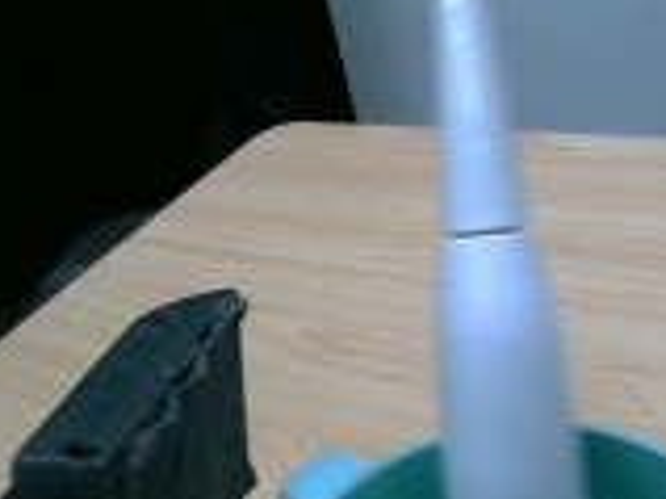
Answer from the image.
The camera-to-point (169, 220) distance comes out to 0.524 meters.
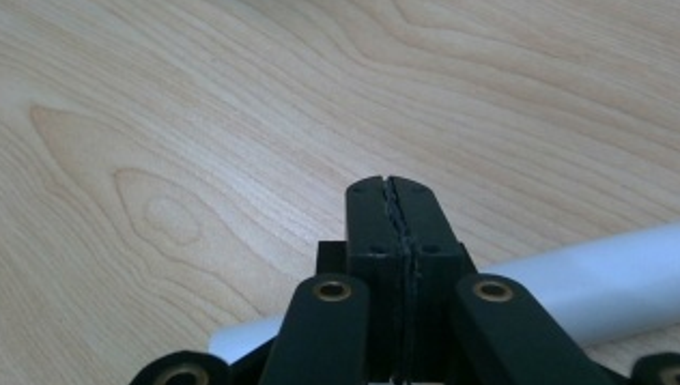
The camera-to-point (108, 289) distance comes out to 0.149 meters.
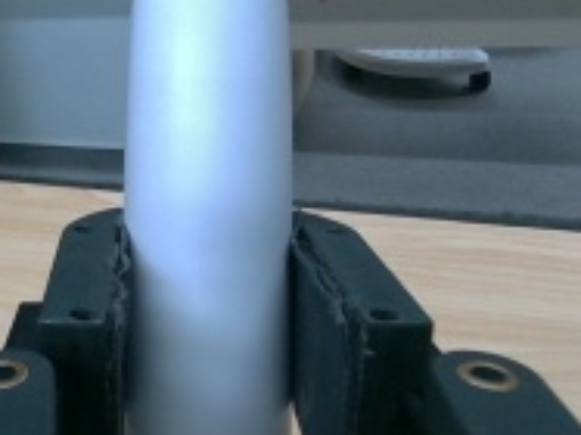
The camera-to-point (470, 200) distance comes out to 1.473 meters.
